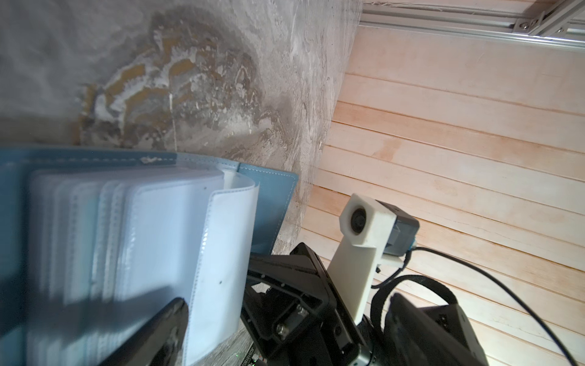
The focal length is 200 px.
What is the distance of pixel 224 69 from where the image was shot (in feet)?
0.38

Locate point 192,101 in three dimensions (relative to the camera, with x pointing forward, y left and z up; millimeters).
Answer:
(100, 46, 40)

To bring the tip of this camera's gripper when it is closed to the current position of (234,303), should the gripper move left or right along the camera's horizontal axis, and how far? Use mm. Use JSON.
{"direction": "left", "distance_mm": 32}

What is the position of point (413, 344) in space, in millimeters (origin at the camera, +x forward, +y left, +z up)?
(76, -48, -54)

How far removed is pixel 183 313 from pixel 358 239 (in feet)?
0.38

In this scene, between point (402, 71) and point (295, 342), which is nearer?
point (295, 342)

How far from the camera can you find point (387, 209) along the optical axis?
14.8 cm

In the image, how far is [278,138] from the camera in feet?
0.73

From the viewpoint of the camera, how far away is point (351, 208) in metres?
0.16

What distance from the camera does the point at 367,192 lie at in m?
0.61

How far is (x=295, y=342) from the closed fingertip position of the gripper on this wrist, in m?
0.08

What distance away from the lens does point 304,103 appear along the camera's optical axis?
0.889ft

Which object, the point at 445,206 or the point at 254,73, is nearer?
the point at 254,73

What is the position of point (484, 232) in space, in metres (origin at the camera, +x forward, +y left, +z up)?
(0.535, -0.520, -0.107)

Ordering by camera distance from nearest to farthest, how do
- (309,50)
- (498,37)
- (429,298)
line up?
(309,50), (498,37), (429,298)

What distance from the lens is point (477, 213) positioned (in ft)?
1.75

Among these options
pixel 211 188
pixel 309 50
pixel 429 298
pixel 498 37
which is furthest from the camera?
pixel 429 298

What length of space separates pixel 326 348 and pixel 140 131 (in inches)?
6.41

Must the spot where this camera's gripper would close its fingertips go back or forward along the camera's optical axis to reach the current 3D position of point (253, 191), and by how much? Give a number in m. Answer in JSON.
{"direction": "forward", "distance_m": 0.027}

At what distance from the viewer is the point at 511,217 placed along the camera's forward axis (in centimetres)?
51.6

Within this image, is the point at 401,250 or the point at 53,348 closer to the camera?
the point at 53,348

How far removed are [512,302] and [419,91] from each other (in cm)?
56.8

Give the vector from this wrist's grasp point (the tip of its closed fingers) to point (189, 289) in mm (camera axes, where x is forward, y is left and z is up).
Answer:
(2, 45, 7)

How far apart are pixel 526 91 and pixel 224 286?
749 mm

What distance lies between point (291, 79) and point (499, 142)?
602 mm

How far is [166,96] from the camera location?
0.287ft

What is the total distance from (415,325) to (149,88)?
13.0 centimetres
